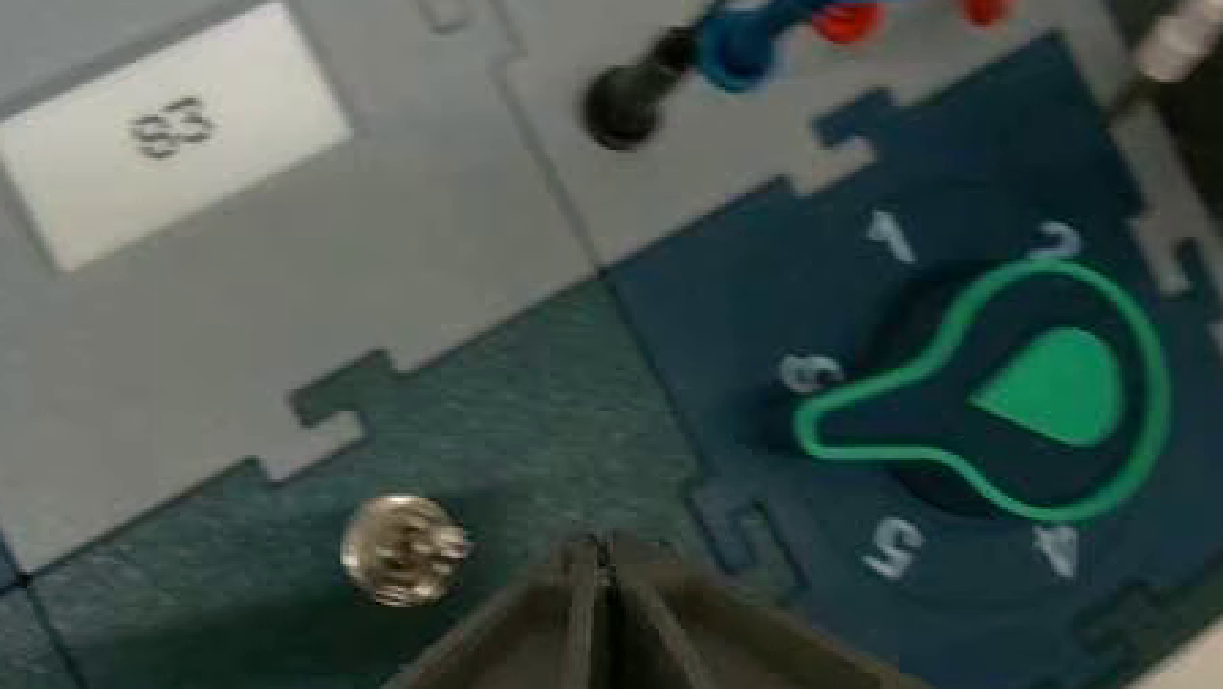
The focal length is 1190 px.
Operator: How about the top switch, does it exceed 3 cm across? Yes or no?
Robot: no
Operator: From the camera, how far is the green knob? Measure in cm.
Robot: Close to 18.3 cm.
